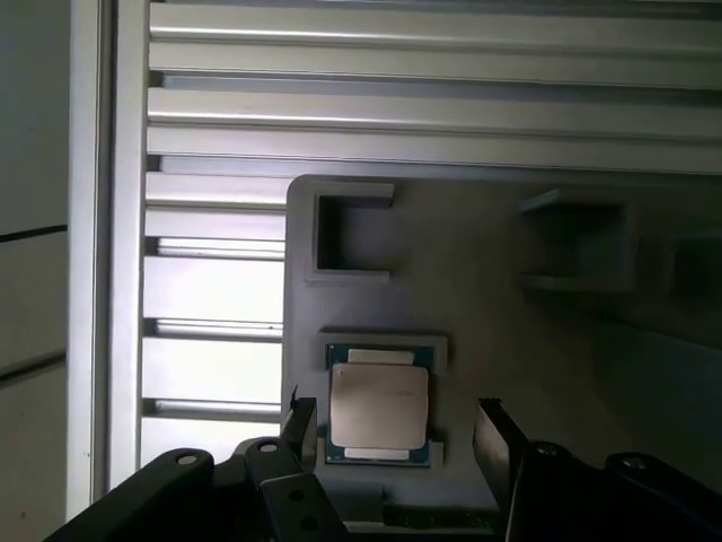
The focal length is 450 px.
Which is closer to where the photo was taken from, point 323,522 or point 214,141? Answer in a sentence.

Measured from the camera, the closer of point 323,522 and point 214,141 is point 323,522.

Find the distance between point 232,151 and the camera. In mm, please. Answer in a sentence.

Looking through the camera, point 232,151 is about 212 mm away.

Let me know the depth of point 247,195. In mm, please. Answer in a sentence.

The distance from the camera to point 247,195 is 213 mm.

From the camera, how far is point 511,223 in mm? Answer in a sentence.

From where the picture was taken, point 511,223 is about 205 mm away.

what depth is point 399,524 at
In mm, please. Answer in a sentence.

The picture puts point 399,524 at a depth of 201 mm.

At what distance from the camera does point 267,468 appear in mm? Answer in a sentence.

By my estimate, point 267,468 is 93 mm from the camera.

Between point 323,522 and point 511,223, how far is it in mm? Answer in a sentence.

The segment joining point 511,223 and point 323,522 has a length of 165 mm.

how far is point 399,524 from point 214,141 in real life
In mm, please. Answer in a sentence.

Taking depth into account, point 214,141 and point 399,524 are 197 mm apart.

